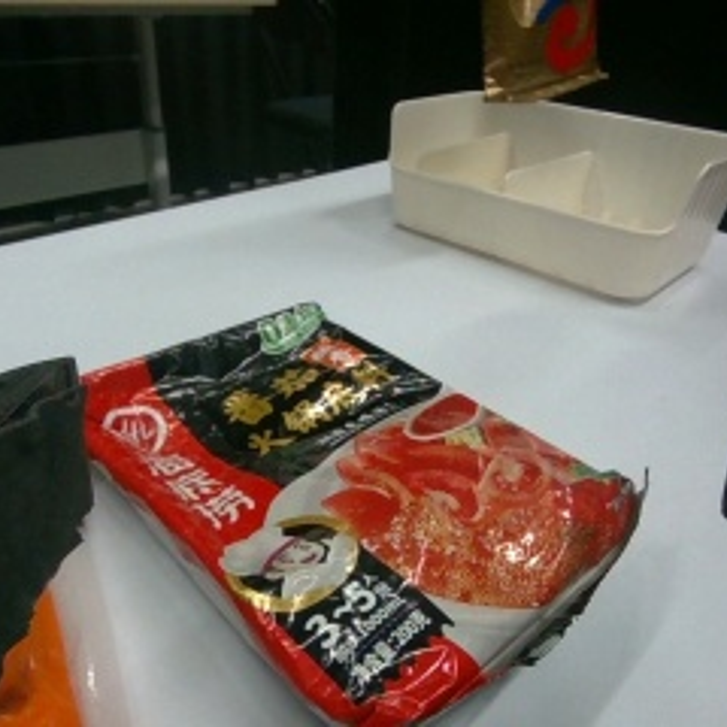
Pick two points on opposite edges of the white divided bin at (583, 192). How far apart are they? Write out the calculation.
True span ≈ 22.8 cm
Opposite edges: (393, 165), (715, 223)
Apparent span = √((715 - 393)² + (223 - 165)²) = 327 px
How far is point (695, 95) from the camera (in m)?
0.76
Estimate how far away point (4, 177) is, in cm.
165.6
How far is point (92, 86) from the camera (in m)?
1.93
